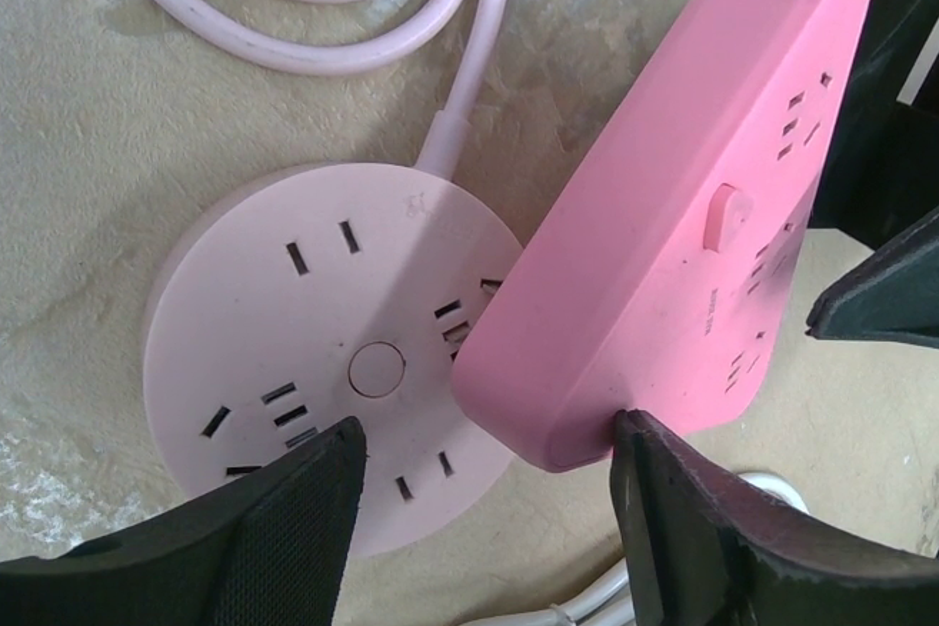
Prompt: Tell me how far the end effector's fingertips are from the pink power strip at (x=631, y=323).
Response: 1.6 in

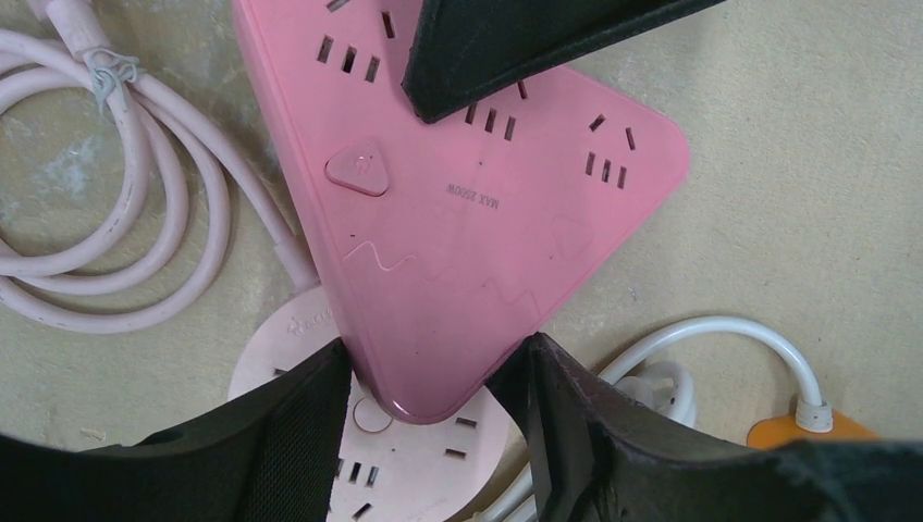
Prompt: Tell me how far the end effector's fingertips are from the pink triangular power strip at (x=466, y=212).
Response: 1.7 in

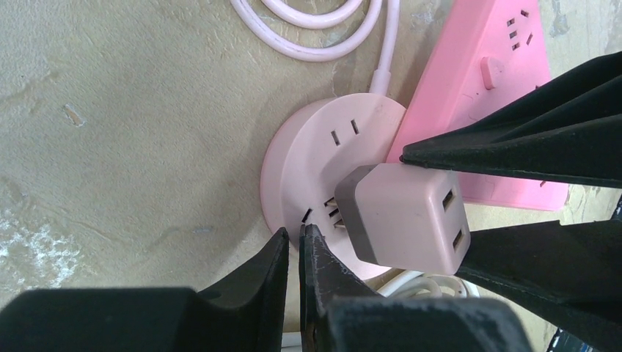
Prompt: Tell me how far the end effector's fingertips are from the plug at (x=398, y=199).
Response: 2.2 in

